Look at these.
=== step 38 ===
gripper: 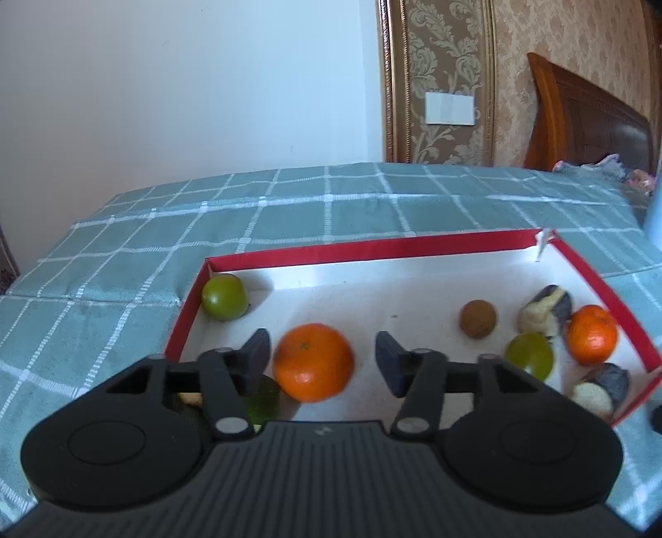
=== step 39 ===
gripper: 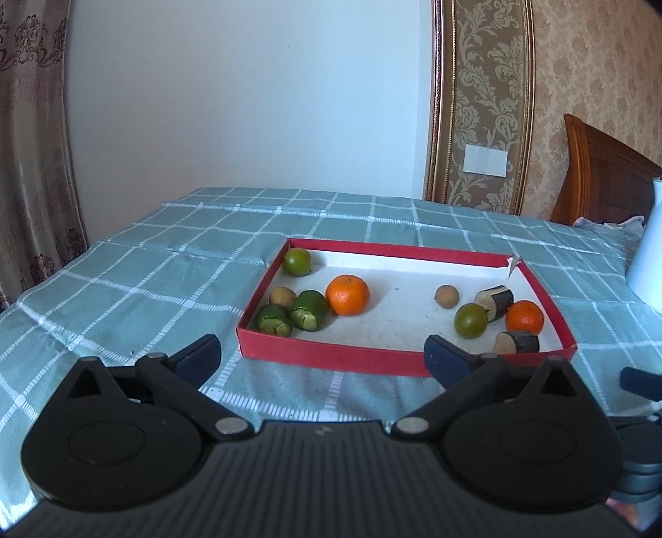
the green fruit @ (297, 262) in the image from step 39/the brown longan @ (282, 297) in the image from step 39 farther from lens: the green fruit
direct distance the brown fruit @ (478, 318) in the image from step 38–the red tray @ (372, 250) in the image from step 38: 9.8 cm
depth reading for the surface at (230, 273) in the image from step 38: 23.9 cm
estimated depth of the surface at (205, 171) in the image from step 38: 72.6 cm
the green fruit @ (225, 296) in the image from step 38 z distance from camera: 20.5 cm
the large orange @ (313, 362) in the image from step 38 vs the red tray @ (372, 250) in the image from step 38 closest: the large orange
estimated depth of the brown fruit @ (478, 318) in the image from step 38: 18.0 cm
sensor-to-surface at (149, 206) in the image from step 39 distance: 92.3 cm
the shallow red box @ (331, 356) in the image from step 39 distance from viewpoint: 23.3 cm
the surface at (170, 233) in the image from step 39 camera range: 48.8 cm
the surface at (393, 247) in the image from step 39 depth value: 38.4 cm
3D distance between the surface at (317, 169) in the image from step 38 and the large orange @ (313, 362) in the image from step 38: 44.2 cm
